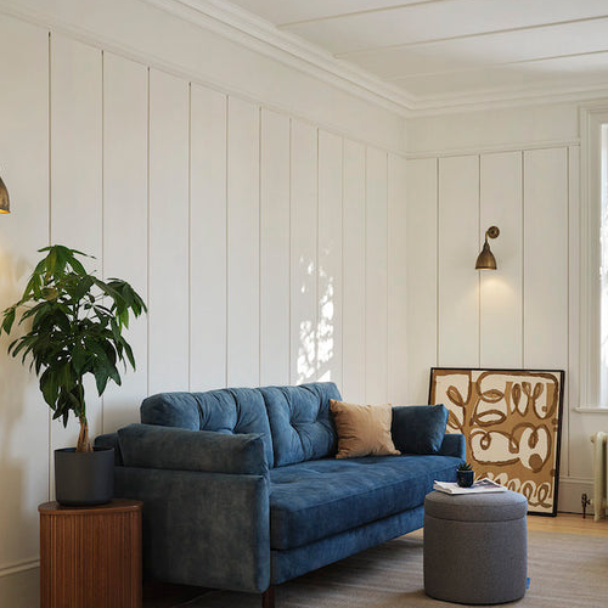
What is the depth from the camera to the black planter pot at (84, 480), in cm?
372.5
